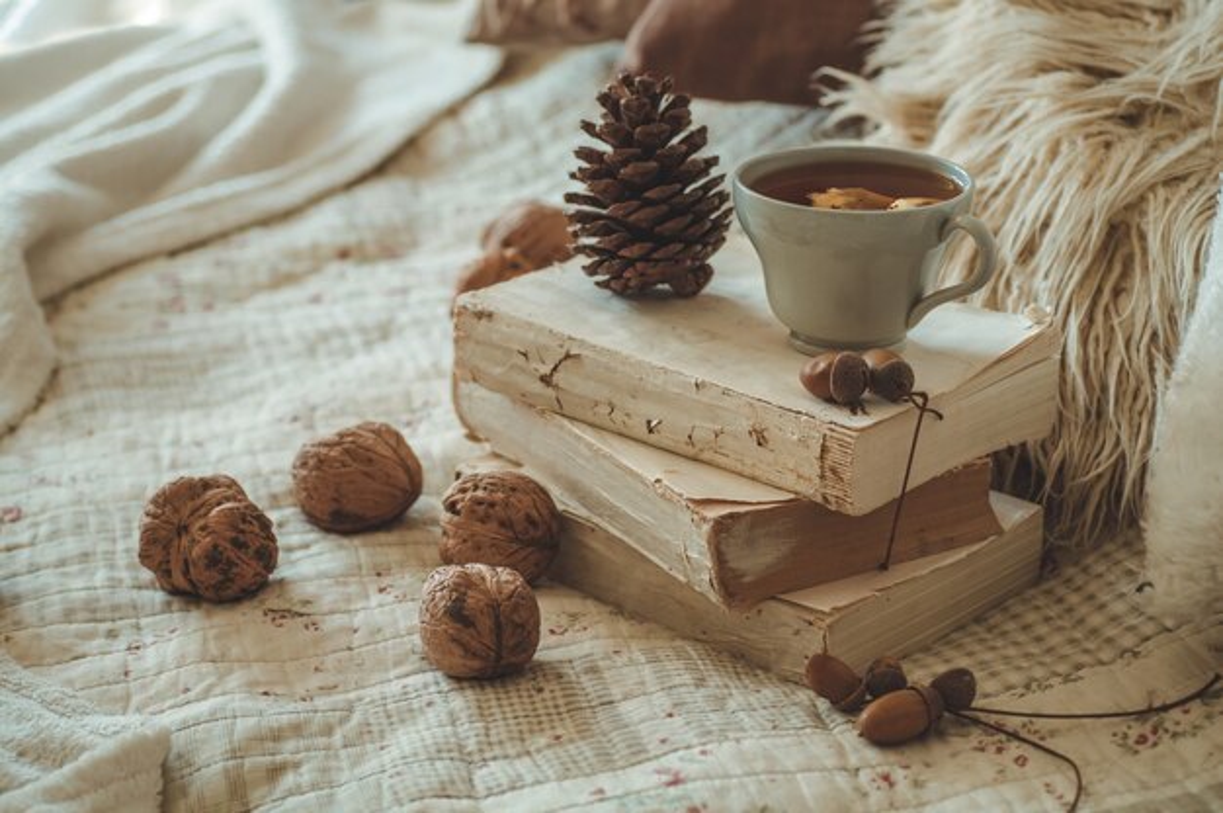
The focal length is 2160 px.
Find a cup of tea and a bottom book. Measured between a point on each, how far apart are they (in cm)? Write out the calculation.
Cup of tea: pixel (856, 239), depth ≈ 71.1 cm
Bottom book: pixel (815, 608), depth ≈ 71.3 cm
Difference across the image ≈ 12.3 cm
Depth difference = 71.3 - 71.1 = 0.2 cm
Straight-line distance = √(difference across the image² + depth difference²) = √(12.3² + 0.2²) = 12.3 cm
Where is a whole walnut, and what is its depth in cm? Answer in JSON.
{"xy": [208, 540], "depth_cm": 76.1}
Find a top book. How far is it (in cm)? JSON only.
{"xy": [755, 378], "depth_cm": 72.6}
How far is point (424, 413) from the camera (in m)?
0.911
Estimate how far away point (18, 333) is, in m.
0.916
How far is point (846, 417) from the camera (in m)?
0.694
